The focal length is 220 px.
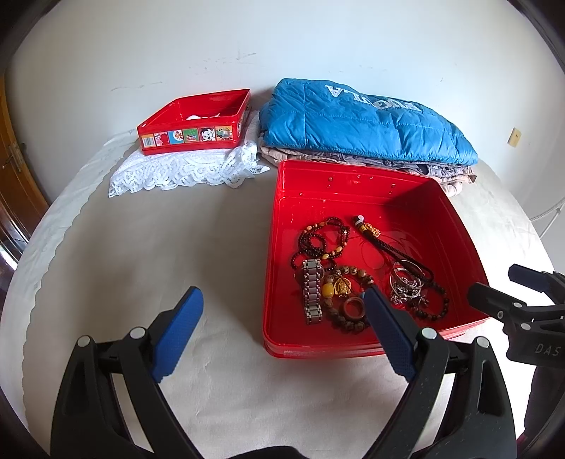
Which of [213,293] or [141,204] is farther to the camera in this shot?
[141,204]

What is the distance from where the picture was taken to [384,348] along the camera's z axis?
0.260 feet

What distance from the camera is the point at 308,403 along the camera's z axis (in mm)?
153

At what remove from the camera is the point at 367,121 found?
1.069 ft

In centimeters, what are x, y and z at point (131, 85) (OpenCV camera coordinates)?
(-47.7, -46.3, 43.5)

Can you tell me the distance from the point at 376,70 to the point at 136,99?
2.401ft

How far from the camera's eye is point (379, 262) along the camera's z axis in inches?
10.15

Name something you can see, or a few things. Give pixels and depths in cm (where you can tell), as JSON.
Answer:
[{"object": "white lace cloth", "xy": [183, 170]}, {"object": "small red tin", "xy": [194, 124], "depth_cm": 34.9}]

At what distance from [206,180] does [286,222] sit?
160 millimetres

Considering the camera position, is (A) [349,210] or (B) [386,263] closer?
(B) [386,263]

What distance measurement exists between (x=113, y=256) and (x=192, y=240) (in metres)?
0.133

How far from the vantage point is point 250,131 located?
39.5cm

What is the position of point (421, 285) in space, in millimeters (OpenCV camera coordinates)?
(169, 65, 223)

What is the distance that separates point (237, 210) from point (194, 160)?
0.455 ft

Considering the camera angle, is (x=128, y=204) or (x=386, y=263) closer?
(x=386, y=263)

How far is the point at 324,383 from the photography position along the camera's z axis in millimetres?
165

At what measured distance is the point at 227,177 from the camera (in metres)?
0.345

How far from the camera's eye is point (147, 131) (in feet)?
1.133
